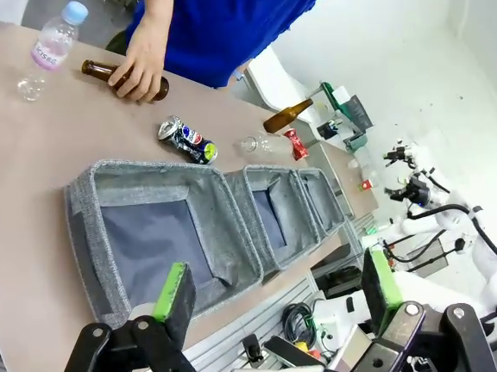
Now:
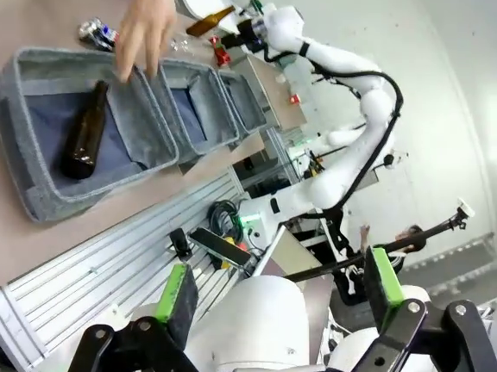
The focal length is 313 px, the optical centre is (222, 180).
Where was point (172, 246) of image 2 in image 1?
[244, 353]
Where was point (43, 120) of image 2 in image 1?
[120, 235]
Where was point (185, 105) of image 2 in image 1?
[265, 207]
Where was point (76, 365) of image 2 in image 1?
on the gripper
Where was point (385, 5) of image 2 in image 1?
[449, 78]
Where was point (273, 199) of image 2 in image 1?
[348, 298]
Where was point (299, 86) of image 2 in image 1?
[371, 170]
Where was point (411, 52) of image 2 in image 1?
[477, 126]
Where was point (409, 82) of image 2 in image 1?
[478, 159]
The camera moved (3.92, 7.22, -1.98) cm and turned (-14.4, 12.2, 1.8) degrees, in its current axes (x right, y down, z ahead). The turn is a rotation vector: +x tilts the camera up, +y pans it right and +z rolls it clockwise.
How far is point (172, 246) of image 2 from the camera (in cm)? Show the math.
Match in image 1: (244, 353)
Lens distortion: too large to triangulate
Estimated depth ≈ 81.3 cm
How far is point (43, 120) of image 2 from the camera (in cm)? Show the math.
Match in image 1: (120, 235)
Lens distortion: too large to triangulate
Estimated depth ≈ 42.3 cm
